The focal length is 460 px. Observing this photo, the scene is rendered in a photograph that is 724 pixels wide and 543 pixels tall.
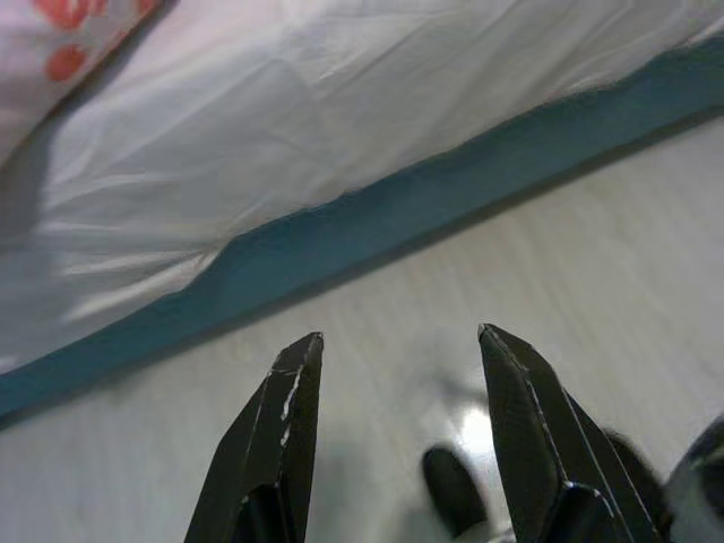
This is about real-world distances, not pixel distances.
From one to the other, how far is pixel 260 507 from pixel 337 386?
645 mm

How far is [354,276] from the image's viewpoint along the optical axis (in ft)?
2.472

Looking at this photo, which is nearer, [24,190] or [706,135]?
[24,190]

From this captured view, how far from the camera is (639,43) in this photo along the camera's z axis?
0.455m

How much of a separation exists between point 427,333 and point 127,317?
411mm

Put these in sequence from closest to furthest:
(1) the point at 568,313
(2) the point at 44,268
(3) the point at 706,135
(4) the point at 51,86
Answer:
(4) the point at 51,86 → (2) the point at 44,268 → (1) the point at 568,313 → (3) the point at 706,135

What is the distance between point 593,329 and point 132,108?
64.1cm

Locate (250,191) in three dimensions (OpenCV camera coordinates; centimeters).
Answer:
(-10.3, -6.9, 40.9)

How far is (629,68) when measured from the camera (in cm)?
49.0

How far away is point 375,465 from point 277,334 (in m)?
0.249

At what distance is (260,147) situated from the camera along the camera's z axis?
374mm

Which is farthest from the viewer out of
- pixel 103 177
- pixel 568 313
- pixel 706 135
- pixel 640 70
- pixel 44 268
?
pixel 706 135

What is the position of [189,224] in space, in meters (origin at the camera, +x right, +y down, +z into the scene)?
(-0.159, -0.041, 0.413)

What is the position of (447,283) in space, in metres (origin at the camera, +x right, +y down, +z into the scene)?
(0.128, 0.021, 0.728)

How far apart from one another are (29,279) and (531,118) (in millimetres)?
524

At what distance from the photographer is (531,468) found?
7.7 cm

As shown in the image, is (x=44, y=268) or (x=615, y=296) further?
(x=615, y=296)

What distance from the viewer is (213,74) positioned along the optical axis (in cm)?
32.4

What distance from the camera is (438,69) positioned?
37.9cm

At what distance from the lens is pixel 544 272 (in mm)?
717

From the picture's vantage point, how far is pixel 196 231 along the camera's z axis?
1.393 ft

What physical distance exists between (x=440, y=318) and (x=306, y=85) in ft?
1.478

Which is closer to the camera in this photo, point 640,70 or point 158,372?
point 640,70
